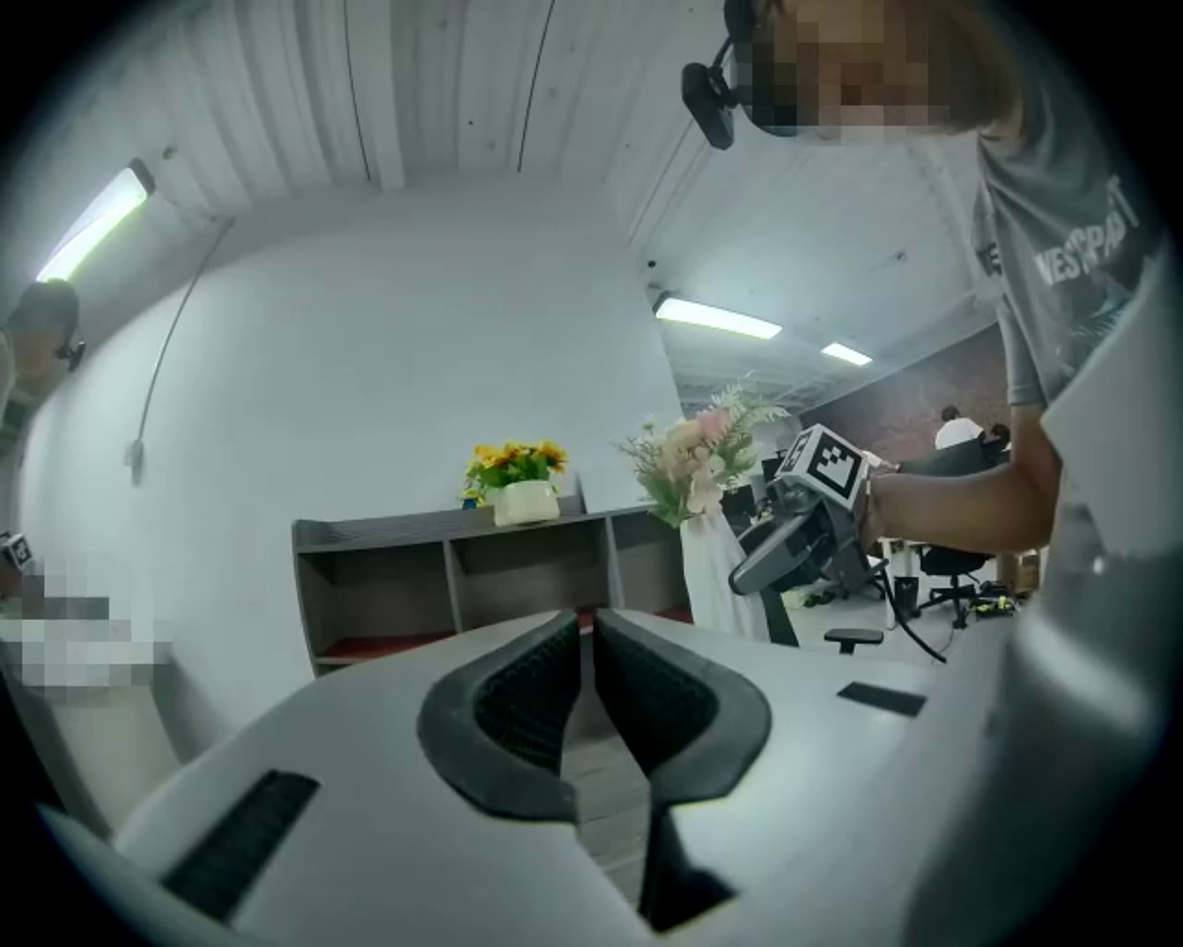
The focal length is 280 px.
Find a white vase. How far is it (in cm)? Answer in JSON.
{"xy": [527, 502], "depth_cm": 46.6}
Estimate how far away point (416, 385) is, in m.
0.579
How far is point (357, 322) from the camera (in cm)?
56.1
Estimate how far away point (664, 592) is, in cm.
64.4
